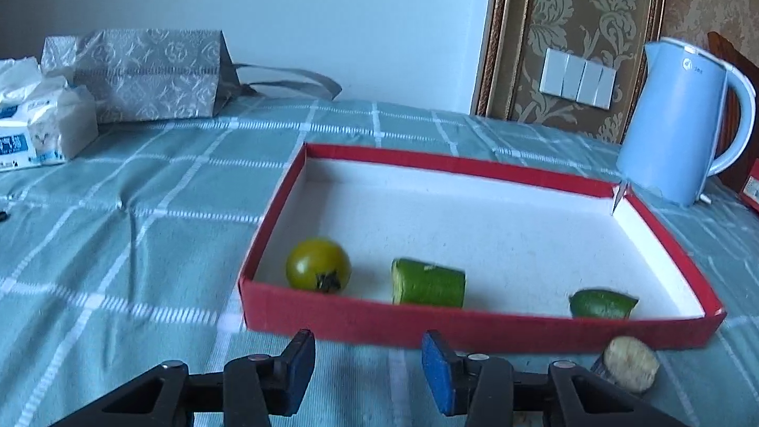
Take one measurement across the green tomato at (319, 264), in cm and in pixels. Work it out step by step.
True span ≈ 3.4 cm
Edge pixels: (286, 261), (351, 268)
Span in the image = √((351 - 286)² + (268 - 261)²) = 65 px
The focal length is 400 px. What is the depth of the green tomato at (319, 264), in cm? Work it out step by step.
Depth = focal length × true span / span in the image = 400 × 3.4 / 65 = 20.9 cm
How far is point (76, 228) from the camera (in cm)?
24.3
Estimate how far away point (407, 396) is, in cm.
17.1
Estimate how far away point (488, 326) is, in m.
0.18
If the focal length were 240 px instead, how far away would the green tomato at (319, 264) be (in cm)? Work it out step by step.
Depth = focal length × true span / span in the image = 240 × 3.4 / 65 = 12.6 cm
